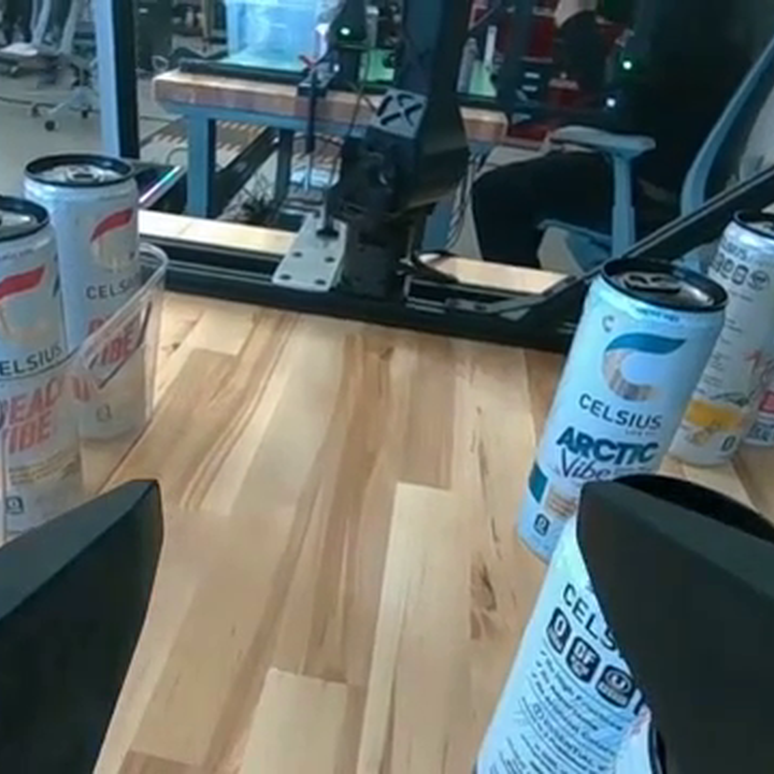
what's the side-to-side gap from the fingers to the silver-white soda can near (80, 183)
13.0 centimeters to the left
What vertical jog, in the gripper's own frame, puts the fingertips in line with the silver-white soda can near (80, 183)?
3.5 centimeters up
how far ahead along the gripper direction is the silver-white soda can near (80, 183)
approx. 26.7 centimeters
